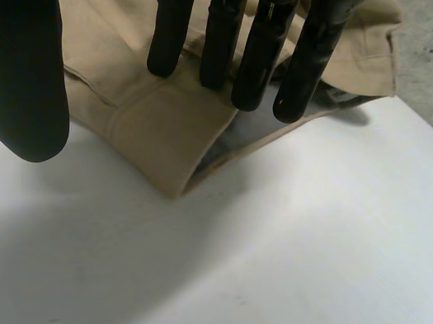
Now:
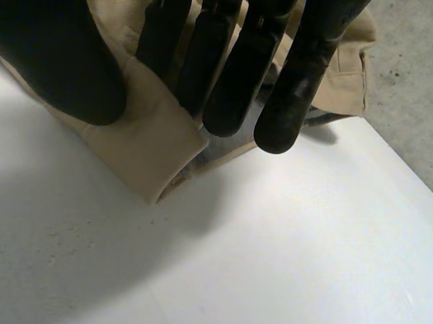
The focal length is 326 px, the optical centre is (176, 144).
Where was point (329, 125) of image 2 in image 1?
[361, 107]
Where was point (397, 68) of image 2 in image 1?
[432, 45]
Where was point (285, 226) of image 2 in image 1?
[322, 199]
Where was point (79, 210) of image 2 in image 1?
[154, 189]
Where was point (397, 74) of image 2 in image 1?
[431, 50]
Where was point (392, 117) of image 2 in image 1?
[430, 94]
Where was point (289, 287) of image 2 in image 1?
[328, 248]
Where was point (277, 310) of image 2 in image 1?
[319, 266]
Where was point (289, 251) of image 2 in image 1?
[327, 220]
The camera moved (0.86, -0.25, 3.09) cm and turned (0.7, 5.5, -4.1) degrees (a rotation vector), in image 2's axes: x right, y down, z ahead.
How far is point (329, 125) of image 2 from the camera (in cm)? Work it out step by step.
In image 1: (361, 107)
Lens distortion: small
Corrected for the turn = (361, 107) rotated by (-0.7, -5.5, 4.1) degrees = (323, 124)
Shift in x = 323 - 329 = -6 px, too small to triangulate
Depth: about 36.9 cm
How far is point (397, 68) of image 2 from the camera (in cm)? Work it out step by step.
In image 1: (432, 45)
Lens distortion: small
Corrected for the turn = (432, 45) rotated by (-0.7, -5.5, 4.1) degrees = (390, 72)
Shift in x = 390 - 397 = -7 px, too small to triangulate
Depth: about 50.5 cm
